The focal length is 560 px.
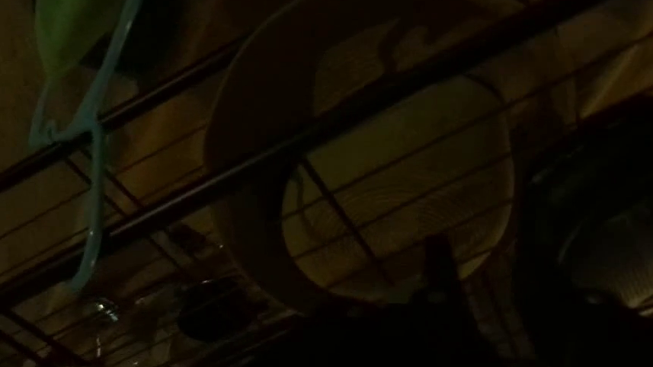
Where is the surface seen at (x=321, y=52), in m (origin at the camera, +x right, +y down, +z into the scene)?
(-0.003, -0.097, 0.424)

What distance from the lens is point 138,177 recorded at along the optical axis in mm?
621

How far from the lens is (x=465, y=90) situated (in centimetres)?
39.9

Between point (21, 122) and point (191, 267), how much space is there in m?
0.235

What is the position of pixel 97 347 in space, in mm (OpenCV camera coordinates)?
(-296, 215, 750)

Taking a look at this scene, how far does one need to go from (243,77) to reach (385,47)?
0.106 metres

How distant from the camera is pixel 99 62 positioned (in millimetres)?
557

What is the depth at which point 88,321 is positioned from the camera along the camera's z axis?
2.386ft

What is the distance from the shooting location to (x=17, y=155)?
1.983 ft

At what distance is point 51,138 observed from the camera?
45.9 centimetres

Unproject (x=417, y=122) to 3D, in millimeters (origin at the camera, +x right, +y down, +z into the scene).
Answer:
(65, -43, 395)

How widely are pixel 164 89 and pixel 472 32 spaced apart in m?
0.235

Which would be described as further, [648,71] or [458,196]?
[648,71]

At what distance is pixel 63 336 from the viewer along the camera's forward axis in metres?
0.740

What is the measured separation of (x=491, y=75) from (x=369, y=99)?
181mm

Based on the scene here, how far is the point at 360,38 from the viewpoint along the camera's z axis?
422mm

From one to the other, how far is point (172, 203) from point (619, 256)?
23.2 cm

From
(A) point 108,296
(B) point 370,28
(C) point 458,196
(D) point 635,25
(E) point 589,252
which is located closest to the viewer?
(E) point 589,252

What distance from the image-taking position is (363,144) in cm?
39.8

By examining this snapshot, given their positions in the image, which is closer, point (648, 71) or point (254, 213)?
point (254, 213)

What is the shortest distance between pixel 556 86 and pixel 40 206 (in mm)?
538

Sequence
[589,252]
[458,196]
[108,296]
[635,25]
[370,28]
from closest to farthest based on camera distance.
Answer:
[589,252] < [458,196] < [370,28] < [635,25] < [108,296]

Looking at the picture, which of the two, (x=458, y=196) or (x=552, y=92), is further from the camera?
(x=552, y=92)
